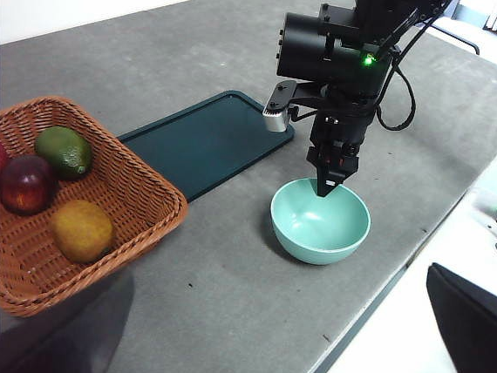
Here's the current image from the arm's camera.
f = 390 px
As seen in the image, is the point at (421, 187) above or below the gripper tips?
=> Above.
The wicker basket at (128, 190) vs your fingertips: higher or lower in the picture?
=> Higher.
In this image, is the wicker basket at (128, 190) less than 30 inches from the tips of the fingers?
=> Yes.
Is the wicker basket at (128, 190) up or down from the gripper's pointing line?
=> down
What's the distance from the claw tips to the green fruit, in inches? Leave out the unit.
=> 17.7
